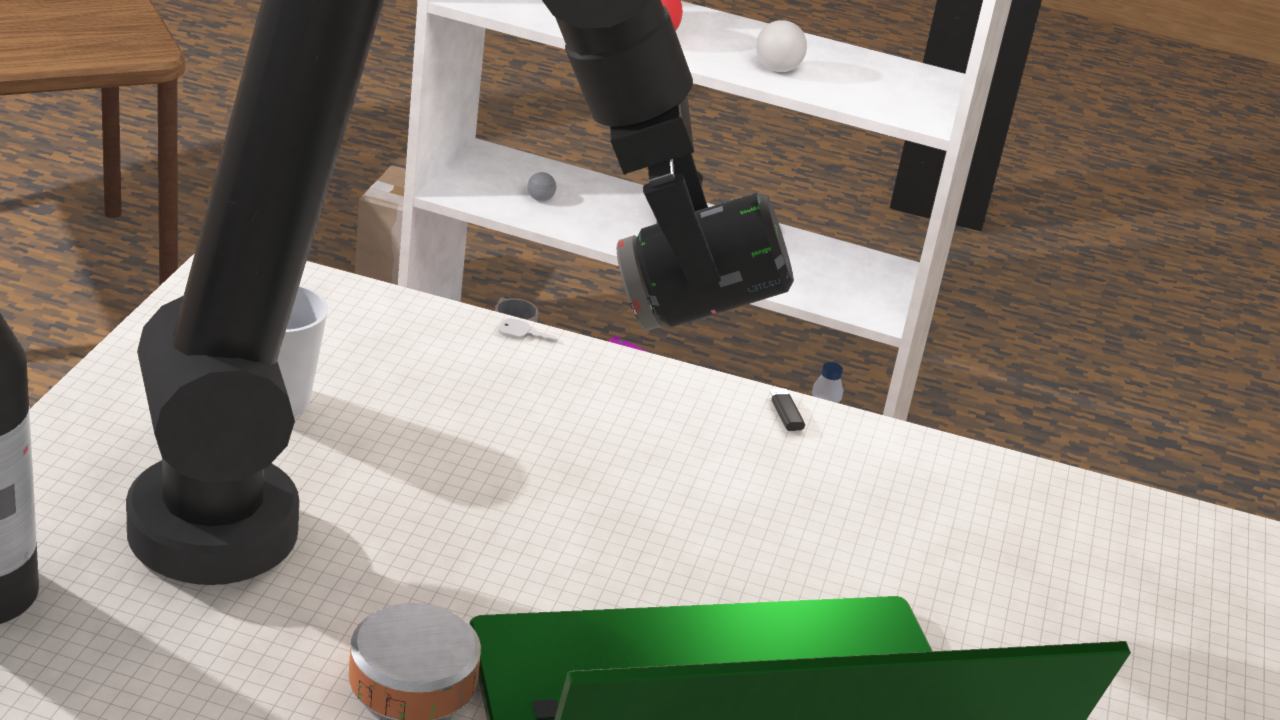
How far does the camera sit from the jar located at (x=735, y=256) in m? Tell me briefly. About 1.32 metres from the camera.
Between the can located at (x=414, y=662) and the key located at (x=521, y=330), which is nearer the lens? Tell me briefly. Pretty sure it's the can.
I need to know which of the plug located at (x=787, y=410) and point (x=418, y=236) is farther from the camera. Tell me briefly. Point (x=418, y=236) is farther.
